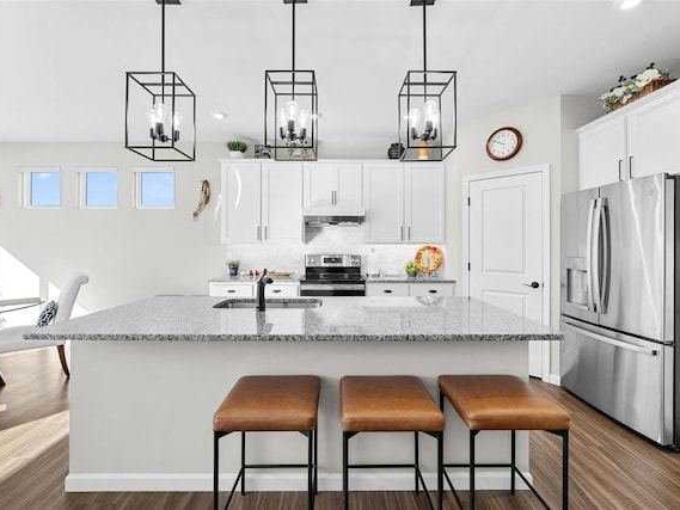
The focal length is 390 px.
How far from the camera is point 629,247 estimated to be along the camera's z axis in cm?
266

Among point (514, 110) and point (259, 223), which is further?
point (259, 223)

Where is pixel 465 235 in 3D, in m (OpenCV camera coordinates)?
(1.37, -0.21, 4.27)

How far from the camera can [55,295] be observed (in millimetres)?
5127

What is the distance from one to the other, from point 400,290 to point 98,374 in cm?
315

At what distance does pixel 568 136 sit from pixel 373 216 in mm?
2141

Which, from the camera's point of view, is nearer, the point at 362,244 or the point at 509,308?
the point at 509,308

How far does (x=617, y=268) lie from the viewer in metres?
2.75

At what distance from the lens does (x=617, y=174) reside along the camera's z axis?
3086mm

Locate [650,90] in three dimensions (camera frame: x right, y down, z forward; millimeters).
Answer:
(2224, -1181, 2811)

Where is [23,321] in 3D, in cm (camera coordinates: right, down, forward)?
(-421, 89, 515)

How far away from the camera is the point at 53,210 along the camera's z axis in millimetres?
5161

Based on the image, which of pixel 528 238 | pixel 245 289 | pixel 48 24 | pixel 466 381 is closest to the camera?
pixel 466 381

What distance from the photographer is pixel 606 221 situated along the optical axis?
284 centimetres

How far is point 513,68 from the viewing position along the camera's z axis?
3.08 metres

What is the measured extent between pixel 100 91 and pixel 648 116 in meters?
4.43

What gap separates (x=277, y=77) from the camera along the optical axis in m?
3.14

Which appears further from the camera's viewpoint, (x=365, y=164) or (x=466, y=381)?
(x=365, y=164)

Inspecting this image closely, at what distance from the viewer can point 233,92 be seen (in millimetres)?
3534

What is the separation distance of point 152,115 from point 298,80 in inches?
60.1

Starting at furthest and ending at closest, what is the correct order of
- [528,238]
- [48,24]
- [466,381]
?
1. [528,238]
2. [48,24]
3. [466,381]

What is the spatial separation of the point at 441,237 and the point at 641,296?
2331 millimetres

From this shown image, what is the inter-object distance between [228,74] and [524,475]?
340 centimetres
